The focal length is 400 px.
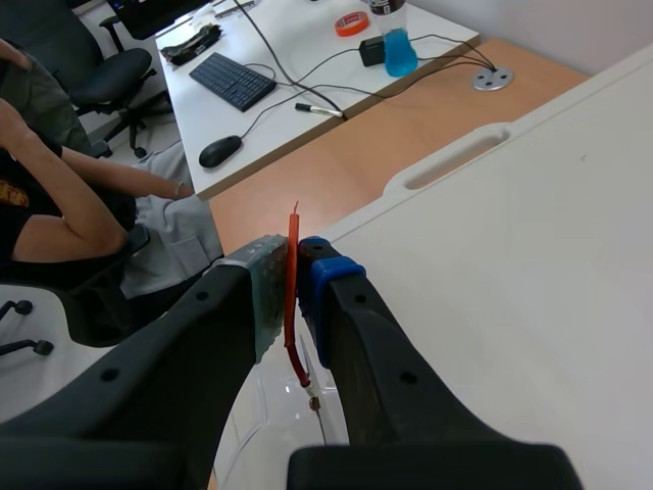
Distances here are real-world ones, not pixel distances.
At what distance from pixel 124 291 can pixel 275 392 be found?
0.879m

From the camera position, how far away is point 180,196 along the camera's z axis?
1.160 m

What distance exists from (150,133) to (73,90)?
1.584ft

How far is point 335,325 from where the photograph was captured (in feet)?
0.308

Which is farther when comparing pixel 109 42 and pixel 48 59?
pixel 109 42

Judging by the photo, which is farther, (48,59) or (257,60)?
(48,59)

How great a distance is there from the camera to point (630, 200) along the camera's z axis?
27.3 centimetres

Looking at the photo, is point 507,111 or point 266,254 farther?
point 507,111

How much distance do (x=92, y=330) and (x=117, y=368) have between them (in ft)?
3.678

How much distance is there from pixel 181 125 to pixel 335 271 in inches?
41.79

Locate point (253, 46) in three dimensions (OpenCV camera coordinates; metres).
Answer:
(-0.234, -0.583, 1.179)

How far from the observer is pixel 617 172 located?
28.9 cm

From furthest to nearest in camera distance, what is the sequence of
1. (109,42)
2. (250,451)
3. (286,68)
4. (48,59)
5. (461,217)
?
(109,42), (48,59), (286,68), (461,217), (250,451)

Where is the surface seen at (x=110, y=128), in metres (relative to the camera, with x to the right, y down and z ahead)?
(-1.544, -0.798, 2.754)

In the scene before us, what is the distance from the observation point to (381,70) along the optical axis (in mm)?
867

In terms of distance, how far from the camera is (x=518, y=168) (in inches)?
12.61

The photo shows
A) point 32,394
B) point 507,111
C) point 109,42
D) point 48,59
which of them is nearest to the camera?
point 507,111

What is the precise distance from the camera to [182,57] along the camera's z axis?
1.296 m

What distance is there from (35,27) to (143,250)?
84.18 inches

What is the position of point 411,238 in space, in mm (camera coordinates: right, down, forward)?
(63, -3, 315)

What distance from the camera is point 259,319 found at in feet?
0.356

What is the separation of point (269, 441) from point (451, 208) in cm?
21.6

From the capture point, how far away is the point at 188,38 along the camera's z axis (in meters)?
1.388
